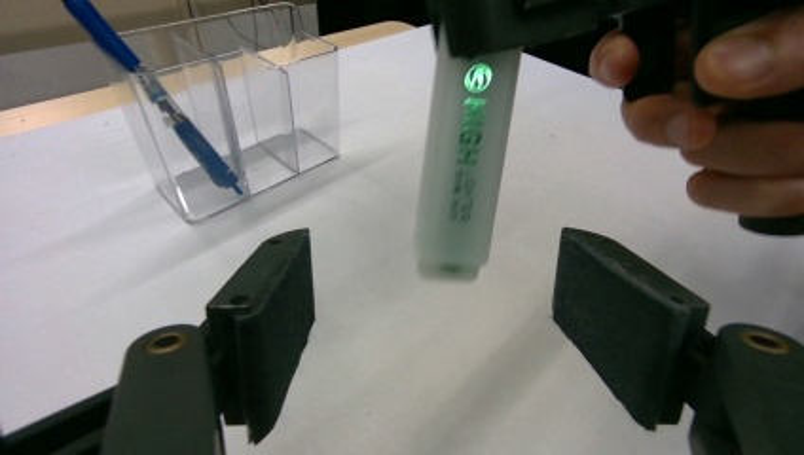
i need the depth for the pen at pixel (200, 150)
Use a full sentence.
Along the camera's viewing axis, the pen at pixel (200, 150) is 24.2 centimetres out.

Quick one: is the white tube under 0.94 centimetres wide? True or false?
False

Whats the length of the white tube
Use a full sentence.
The maximum extent of the white tube is roughly 6.5 centimetres.

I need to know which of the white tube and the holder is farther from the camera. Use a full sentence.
Of the white tube and the holder, the more remote from the camera is the holder.

